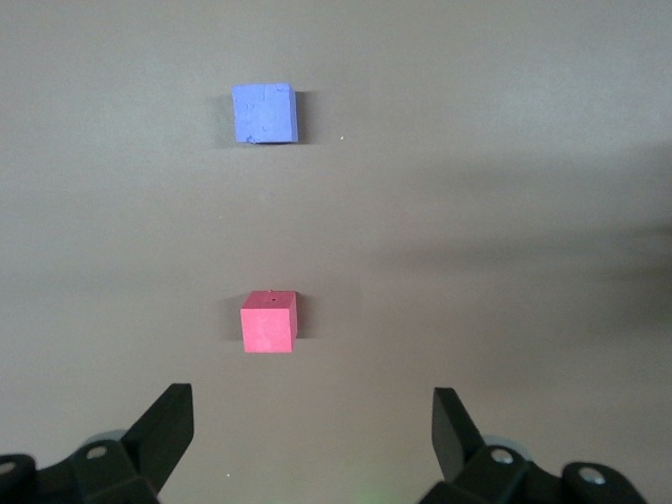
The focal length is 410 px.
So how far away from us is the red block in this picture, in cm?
49.5 cm
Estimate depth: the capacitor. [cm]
I can't find the capacitor in this picture.
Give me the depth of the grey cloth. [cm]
The camera can't see the grey cloth from here.
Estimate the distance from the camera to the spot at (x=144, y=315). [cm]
55.8 cm
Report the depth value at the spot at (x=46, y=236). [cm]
53.0 cm
